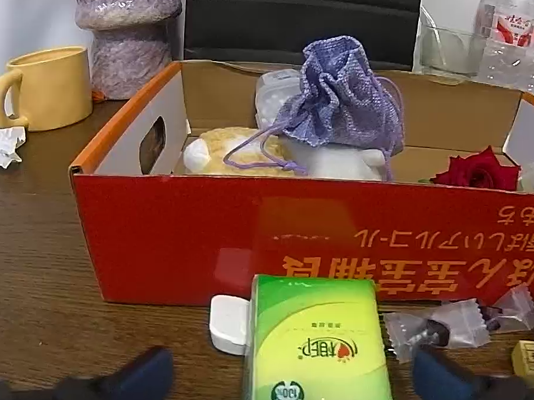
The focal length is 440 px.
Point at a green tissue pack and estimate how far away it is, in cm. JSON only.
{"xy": [317, 361], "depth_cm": 14.9}
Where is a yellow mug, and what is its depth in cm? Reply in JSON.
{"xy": [46, 88], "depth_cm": 37.8}
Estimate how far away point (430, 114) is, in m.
0.378
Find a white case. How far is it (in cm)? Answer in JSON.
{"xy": [229, 323], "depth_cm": 17.8}
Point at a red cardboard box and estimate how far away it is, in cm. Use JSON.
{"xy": [179, 255], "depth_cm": 18.6}
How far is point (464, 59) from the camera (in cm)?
50.4
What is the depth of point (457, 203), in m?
0.173
